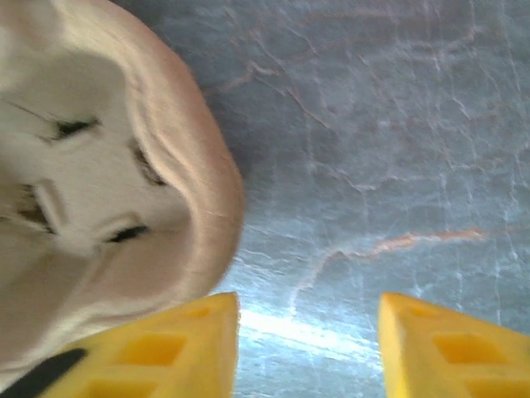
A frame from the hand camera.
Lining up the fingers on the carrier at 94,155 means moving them 86 mm left and 13 mm up.
